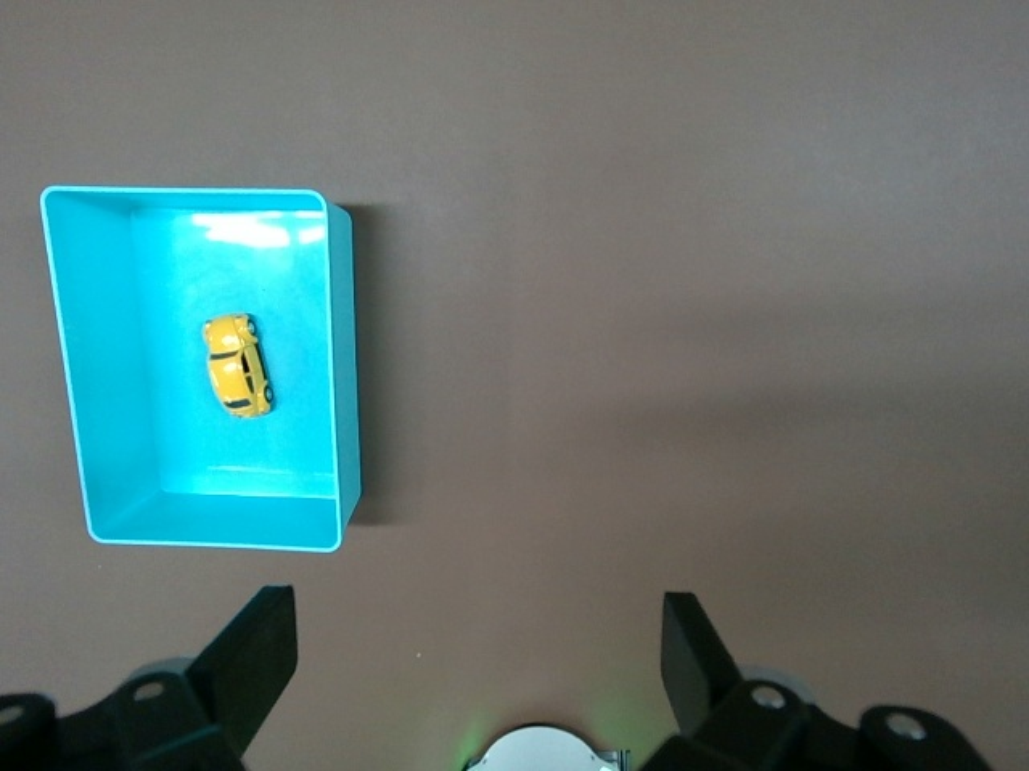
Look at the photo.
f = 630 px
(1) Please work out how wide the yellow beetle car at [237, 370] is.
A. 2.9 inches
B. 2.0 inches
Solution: B. 2.0 inches
